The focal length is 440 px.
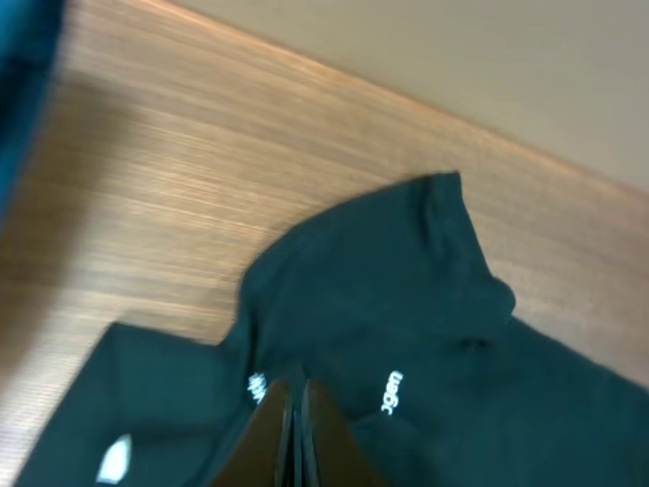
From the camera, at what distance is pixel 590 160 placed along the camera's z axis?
48.6cm

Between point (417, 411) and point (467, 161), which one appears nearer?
point (417, 411)

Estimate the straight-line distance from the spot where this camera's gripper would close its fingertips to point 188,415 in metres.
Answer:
0.202

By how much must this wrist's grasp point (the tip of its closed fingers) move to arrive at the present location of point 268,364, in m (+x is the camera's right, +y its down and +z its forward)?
(-0.033, 0.049, 0.203)

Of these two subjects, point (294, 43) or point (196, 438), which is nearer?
point (196, 438)

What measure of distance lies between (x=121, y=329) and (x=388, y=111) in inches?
11.54

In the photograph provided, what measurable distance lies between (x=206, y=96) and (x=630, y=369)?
1.541ft

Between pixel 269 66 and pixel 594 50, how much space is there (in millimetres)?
255

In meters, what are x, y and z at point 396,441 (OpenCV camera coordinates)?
(0.052, 0.144, 0.320)

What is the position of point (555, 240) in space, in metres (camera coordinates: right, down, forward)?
(0.230, -0.003, 0.449)

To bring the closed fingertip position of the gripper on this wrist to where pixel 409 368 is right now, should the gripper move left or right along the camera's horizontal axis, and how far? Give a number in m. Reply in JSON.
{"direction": "right", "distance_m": 0.070}

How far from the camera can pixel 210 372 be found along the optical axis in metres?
0.278

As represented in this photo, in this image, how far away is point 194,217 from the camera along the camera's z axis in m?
0.310

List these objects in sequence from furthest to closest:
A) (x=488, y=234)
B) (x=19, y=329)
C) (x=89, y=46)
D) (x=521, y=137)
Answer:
(x=521, y=137) → (x=488, y=234) → (x=89, y=46) → (x=19, y=329)

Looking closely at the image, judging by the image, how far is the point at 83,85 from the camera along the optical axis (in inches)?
12.00

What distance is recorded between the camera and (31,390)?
24.3 centimetres

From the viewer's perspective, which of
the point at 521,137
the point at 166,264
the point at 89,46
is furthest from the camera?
the point at 521,137

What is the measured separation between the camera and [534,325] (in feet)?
1.334

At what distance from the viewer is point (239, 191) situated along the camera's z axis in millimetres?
329

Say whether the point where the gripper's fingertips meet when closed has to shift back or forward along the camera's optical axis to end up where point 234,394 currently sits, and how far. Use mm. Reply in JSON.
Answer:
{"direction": "forward", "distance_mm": 188}

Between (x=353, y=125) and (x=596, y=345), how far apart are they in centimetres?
31.4

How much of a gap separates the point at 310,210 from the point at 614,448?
347 mm

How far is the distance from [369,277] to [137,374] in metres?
0.179

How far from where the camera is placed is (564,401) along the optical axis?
39.4 centimetres

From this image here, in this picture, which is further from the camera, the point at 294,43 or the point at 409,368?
the point at 294,43

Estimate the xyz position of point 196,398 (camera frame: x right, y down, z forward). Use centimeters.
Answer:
(-8.0, 9.7, 27.1)

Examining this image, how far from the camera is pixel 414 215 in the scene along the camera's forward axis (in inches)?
14.95
